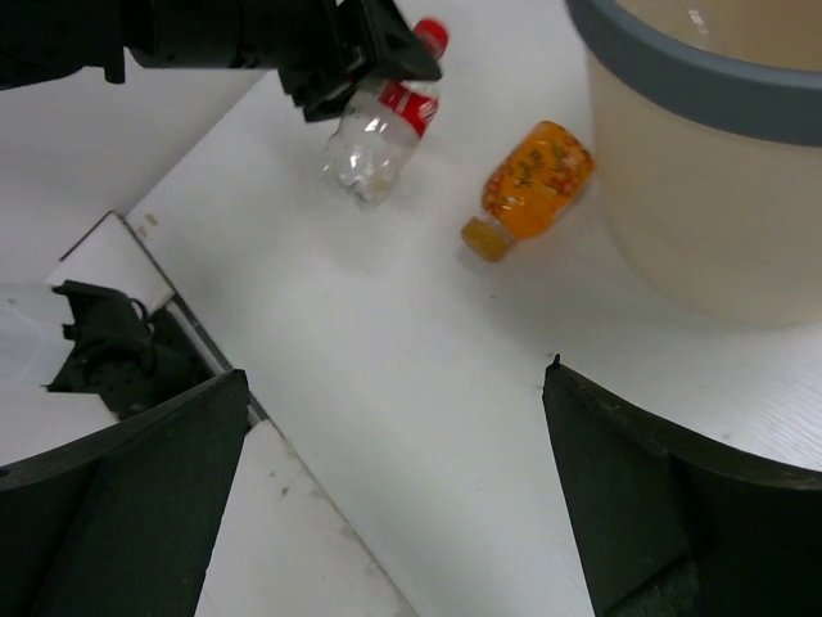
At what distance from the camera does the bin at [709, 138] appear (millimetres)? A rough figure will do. 191 millimetres.
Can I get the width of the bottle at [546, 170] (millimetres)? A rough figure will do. 63 millimetres.
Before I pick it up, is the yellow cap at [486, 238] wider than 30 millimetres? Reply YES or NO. YES.
